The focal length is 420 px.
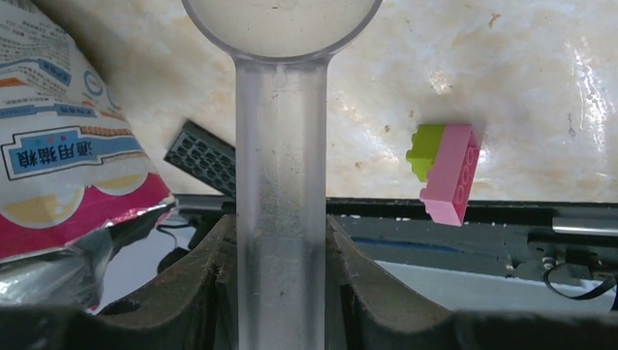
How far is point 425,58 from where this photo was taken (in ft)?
0.855

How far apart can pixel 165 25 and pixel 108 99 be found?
10.5 cm

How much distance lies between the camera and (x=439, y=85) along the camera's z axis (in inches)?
10.92

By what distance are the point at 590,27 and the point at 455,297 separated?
47.4 cm

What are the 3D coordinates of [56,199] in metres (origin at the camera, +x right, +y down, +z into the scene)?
(-0.186, 0.018, 0.301)

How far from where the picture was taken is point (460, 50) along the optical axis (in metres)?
0.247

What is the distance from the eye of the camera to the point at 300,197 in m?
0.110

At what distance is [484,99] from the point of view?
0.273 meters

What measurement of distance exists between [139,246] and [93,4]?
72.3cm

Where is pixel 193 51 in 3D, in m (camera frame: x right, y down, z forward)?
(-0.098, -0.104, 0.346)

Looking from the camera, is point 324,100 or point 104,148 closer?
point 324,100

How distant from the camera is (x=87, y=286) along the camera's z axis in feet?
1.249

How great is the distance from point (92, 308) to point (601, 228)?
439 mm

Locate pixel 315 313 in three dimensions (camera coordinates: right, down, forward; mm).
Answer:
(2, 38, 116)

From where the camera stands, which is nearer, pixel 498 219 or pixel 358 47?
pixel 358 47

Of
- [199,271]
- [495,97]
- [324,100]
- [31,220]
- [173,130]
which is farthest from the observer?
[173,130]

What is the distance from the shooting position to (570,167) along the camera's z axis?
29.9 cm

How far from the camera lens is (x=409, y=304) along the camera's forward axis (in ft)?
0.236

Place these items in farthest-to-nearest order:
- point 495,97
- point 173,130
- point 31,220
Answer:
point 173,130
point 31,220
point 495,97

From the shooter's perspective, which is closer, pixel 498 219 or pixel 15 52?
pixel 15 52

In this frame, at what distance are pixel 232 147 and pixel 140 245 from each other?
23.79 inches

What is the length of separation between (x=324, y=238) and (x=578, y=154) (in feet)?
0.815

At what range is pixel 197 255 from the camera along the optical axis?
100 millimetres
